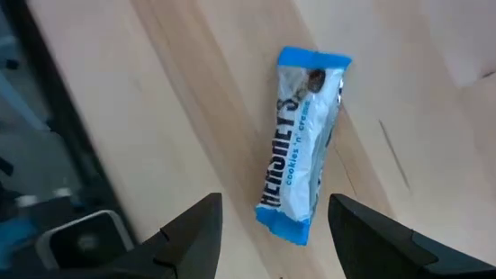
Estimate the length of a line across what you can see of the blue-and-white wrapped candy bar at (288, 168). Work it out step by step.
Physical span ~ 8.8 cm
Edge pixels: (273, 233), (316, 51)
Span in the image = sqrt((316 - 273)**2 + (233 - 51)**2) = 187 px
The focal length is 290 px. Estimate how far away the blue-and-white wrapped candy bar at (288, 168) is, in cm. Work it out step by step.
Depth = focal length * physical span / span in the image = 290 * 8.8 / 187 = 13.6 cm
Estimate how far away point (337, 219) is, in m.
0.099
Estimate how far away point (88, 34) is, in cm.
17.0
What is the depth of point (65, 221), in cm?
14.3
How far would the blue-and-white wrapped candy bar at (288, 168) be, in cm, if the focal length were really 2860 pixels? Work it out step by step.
Depth = focal length * physical span / span in the image = 2860 * 8.8 / 187 = 134.6 cm
